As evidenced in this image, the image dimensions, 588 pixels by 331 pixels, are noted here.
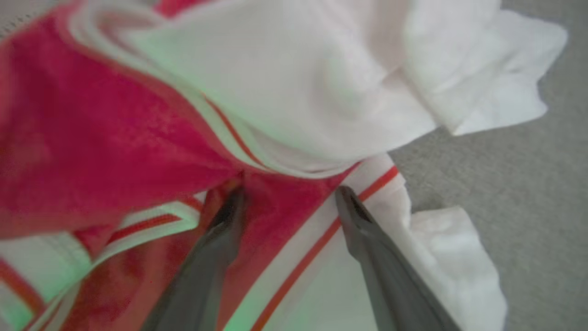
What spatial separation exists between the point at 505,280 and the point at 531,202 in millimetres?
41

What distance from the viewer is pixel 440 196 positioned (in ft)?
0.348

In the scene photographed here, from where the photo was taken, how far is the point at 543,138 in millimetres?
114

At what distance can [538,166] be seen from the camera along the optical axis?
4.35 inches

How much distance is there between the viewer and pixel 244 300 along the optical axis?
0.311ft

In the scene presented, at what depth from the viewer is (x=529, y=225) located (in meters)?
0.105

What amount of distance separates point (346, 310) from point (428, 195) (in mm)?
65

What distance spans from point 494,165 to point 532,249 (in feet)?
0.146

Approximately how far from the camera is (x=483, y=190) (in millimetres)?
107

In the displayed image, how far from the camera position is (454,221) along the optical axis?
0.103 m

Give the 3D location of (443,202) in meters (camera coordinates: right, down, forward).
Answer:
(0.071, 0.020, 0.106)

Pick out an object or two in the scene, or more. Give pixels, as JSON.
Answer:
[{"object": "red jersey", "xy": [92, 138]}]

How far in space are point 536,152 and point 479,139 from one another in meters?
0.033

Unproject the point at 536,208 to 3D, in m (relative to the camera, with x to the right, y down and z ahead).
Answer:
(0.122, 0.024, 0.106)

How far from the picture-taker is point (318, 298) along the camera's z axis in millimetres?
96
